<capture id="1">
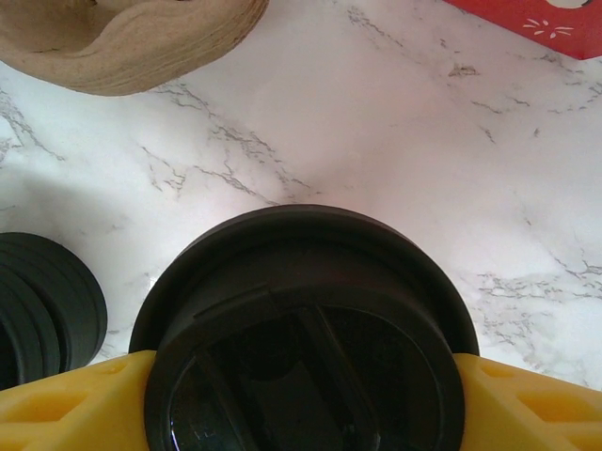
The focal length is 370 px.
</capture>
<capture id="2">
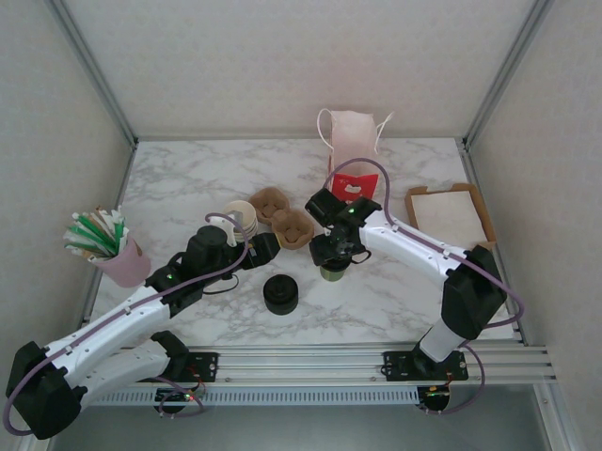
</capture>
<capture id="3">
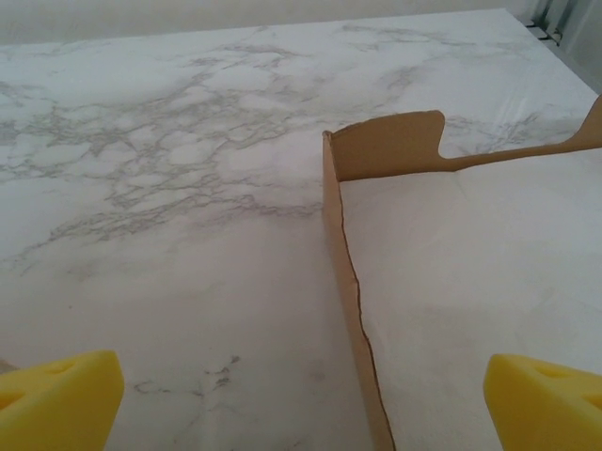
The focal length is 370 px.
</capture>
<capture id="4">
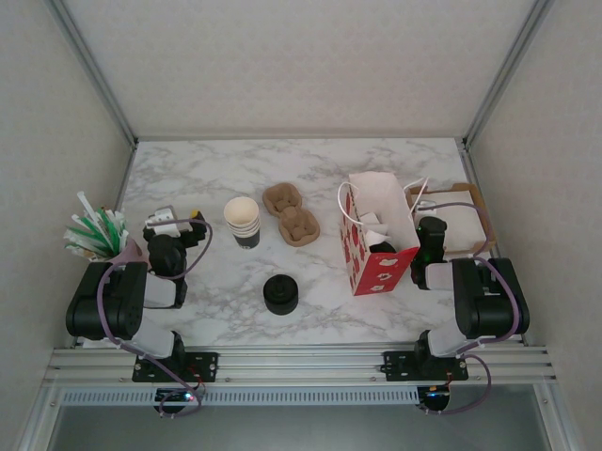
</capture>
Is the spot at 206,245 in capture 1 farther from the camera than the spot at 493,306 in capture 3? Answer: no
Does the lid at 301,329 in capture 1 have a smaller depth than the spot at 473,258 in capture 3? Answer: yes
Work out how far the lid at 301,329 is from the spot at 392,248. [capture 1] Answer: 30 millimeters
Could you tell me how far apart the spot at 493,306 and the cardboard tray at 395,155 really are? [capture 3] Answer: 84 millimeters
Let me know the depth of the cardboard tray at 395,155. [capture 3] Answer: 188 millimeters
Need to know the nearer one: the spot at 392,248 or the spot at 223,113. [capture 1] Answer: the spot at 392,248
